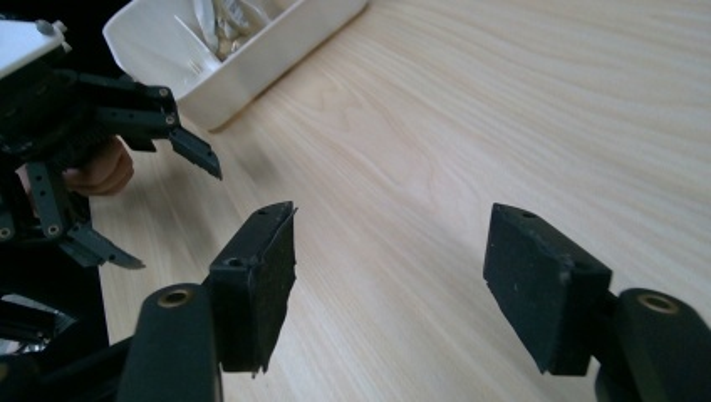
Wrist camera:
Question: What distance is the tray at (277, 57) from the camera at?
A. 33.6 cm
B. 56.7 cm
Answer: A

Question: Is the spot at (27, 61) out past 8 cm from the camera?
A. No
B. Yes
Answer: B

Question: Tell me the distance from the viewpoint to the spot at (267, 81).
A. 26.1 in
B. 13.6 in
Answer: B

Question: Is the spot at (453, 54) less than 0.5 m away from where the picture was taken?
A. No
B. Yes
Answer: B

